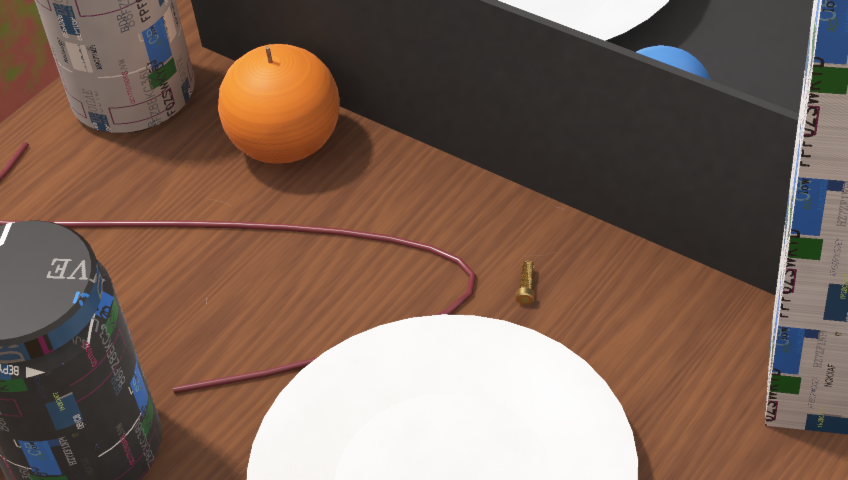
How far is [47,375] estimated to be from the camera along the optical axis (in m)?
0.65

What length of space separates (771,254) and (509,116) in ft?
0.50

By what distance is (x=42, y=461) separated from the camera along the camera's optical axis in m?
0.69

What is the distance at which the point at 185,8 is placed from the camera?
97.6 centimetres

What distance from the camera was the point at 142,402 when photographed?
0.72 metres

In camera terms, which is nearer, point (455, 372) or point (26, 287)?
point (26, 287)

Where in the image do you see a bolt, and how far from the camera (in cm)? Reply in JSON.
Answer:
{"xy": [526, 284], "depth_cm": 79.3}

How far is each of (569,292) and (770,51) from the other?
8.32 inches

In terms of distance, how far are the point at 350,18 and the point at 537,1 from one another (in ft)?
0.49

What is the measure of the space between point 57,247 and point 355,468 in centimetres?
17.2

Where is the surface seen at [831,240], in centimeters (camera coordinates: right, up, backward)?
(16.4, 0.0, -63.2)

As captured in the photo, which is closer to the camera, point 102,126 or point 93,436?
point 93,436

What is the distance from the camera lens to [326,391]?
75.0cm

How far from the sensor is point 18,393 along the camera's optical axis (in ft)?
2.15

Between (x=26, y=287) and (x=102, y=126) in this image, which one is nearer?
(x=26, y=287)

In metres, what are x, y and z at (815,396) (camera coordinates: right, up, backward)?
(0.176, -0.070, -0.708)

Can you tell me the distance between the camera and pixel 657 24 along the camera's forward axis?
36.41 inches

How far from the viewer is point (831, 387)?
701 millimetres
